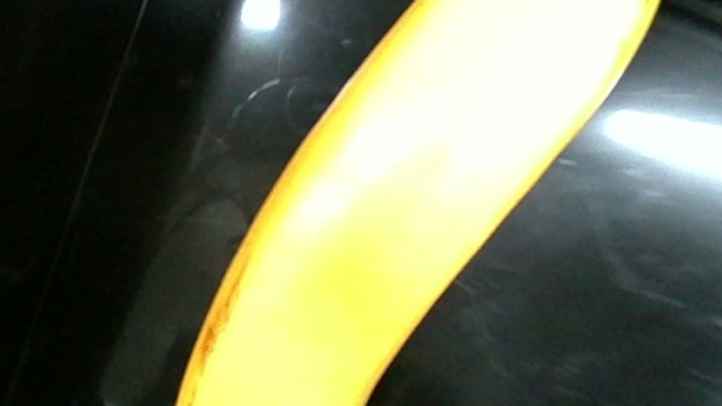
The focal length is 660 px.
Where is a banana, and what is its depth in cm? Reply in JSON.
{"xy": [505, 56], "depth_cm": 10.3}
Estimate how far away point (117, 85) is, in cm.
17.0
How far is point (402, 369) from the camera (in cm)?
16.9
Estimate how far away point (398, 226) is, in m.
0.11
